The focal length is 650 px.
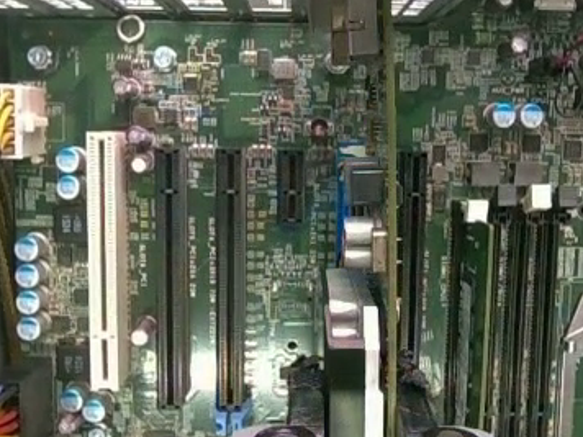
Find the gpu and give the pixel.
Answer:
[356, 359]

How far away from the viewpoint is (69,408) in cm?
22.5

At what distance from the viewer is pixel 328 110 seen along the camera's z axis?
218 mm

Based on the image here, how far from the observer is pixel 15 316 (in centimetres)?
22.7

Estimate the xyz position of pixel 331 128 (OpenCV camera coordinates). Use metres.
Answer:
(0.014, -0.031, 0.219)

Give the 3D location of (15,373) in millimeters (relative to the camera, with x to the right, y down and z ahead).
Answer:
(-89, 50, 214)

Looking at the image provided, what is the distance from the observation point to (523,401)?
0.23m

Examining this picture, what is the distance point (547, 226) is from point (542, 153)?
0.084ft

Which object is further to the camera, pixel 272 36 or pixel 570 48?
pixel 272 36

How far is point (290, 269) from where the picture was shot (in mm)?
226

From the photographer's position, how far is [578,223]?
22.2 centimetres

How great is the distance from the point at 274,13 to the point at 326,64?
2.4 cm

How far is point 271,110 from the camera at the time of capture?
21.9 cm

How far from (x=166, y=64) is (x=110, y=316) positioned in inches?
3.38

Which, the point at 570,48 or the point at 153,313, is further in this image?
the point at 153,313

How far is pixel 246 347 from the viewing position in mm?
230

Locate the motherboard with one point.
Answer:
(257,197)

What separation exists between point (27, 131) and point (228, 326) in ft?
0.30
